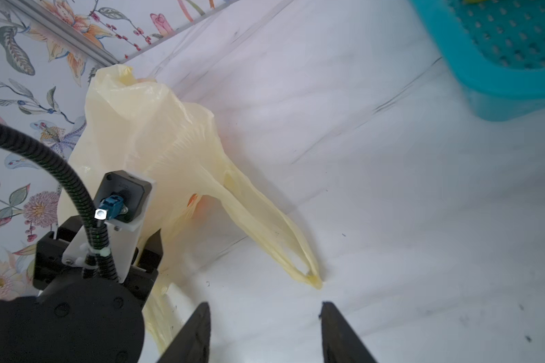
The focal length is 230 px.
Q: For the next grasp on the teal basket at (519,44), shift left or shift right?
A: right
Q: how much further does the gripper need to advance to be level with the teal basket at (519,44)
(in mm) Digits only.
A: 157
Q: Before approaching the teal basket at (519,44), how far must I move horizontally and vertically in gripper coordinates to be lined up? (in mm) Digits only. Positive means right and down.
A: (209, -101)
